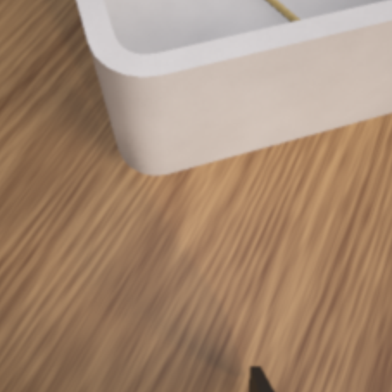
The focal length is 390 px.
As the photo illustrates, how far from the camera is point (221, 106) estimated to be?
0.118 metres

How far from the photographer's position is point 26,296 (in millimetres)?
129

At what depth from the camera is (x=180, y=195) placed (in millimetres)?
146

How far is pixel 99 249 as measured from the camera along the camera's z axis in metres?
0.136
